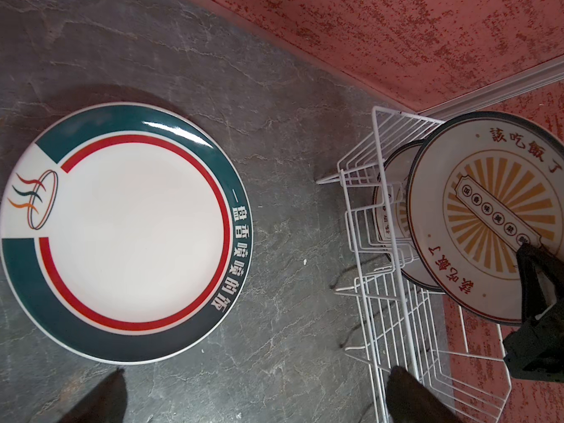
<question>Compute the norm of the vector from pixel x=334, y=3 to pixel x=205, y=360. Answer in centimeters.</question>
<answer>about 43 cm</answer>
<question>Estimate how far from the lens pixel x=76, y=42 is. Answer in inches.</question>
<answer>about 9 in</answer>
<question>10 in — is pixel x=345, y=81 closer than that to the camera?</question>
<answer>no</answer>
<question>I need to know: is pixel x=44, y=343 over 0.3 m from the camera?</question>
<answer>no</answer>
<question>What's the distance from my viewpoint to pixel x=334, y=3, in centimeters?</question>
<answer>about 39 cm</answer>
